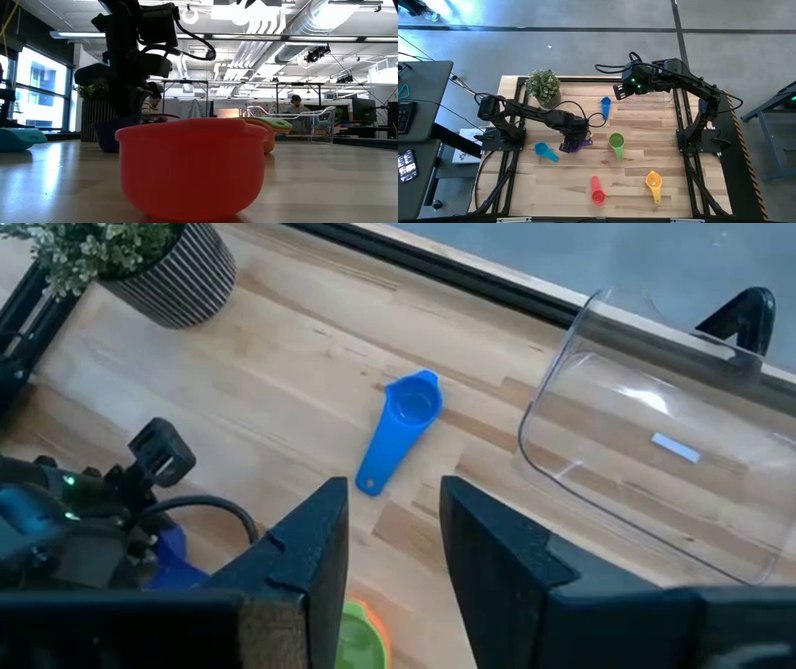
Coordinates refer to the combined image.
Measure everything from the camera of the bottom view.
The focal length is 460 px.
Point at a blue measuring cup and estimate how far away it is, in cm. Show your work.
Position in the image: (396, 430)
Opposite edges: (382, 492), (423, 369)
Apparent size = √((423 − 382)² + (492 − 369)²) = 130 px
Physical size ≈ 12.9 cm
Distance = focal length × physical size / apparent size = 460 × 12.9 / 130 = 45.6 cm
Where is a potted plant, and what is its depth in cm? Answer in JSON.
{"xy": [123, 226], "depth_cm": 37.3}
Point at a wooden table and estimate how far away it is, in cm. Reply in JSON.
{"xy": [292, 361], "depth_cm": 51.2}
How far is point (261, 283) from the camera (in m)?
0.544
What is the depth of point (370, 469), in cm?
45.4
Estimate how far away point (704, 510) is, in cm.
40.5
